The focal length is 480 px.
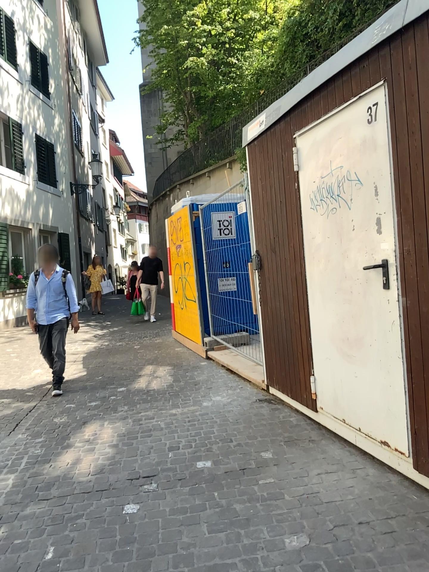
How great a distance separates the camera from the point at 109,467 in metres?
3.21

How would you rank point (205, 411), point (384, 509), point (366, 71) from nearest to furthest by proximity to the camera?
point (384, 509), point (366, 71), point (205, 411)

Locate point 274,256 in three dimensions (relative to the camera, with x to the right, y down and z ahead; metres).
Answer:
(0.48, -0.22, 3.87)

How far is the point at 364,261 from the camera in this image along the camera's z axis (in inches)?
109

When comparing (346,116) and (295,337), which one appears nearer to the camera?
(346,116)

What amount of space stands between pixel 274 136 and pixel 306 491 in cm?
257

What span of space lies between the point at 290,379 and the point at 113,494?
1702mm

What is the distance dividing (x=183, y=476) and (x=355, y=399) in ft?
3.86

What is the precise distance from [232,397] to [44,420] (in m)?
1.73

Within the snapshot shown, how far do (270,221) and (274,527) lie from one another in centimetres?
233

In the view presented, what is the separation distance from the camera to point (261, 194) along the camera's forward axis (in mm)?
4113

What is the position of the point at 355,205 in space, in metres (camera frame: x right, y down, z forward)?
(0.82, -0.46, 2.80)

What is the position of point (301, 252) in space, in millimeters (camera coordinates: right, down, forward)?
(642, -237, 3566)

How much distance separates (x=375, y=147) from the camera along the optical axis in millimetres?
2557

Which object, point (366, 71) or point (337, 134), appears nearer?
point (366, 71)

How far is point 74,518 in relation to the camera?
2.60 m

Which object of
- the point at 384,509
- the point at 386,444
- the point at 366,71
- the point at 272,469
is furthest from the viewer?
the point at 272,469

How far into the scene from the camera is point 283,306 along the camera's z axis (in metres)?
3.83

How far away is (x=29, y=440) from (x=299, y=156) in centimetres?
307

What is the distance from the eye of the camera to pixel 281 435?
11.5 feet

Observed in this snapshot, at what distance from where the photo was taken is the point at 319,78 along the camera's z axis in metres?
3.03

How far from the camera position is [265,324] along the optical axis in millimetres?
4047

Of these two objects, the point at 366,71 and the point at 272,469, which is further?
the point at 272,469
